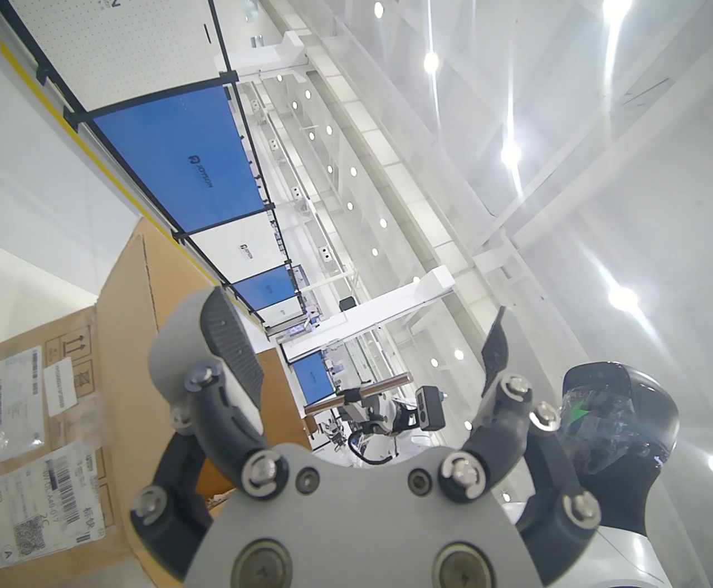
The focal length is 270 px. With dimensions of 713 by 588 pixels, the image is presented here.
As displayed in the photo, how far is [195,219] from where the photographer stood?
9.451 ft

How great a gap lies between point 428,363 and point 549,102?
21.449ft

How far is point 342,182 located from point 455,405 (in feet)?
24.493

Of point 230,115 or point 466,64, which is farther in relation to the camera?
point 466,64

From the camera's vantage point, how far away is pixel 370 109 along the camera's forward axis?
6.880 meters

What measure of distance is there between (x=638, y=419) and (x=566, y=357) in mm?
5584

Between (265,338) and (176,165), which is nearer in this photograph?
(176,165)

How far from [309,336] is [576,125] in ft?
20.622

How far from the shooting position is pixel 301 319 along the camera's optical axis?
6.412m

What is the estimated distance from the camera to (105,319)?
0.249 meters

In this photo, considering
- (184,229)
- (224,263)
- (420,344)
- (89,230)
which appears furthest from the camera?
(420,344)

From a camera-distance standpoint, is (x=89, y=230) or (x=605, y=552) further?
(x=89, y=230)

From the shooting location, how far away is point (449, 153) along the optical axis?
5.595 metres

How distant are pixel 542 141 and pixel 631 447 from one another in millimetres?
5202

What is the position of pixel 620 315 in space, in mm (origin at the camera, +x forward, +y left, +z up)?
(3966, -4035, -334)

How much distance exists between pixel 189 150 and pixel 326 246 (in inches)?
236.26

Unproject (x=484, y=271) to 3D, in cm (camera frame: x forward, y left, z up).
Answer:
(571.6, -259.7, 50.6)

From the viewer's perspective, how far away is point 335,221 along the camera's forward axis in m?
8.737

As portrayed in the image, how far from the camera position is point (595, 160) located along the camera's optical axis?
361.6 centimetres

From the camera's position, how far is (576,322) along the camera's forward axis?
4.612 metres

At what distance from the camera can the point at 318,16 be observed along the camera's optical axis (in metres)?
6.999

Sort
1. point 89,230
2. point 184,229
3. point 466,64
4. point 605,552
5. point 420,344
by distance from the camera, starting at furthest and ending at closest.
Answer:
point 420,344, point 466,64, point 184,229, point 89,230, point 605,552

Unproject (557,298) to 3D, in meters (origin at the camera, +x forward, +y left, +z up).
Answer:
(4.782, -3.543, -0.071)
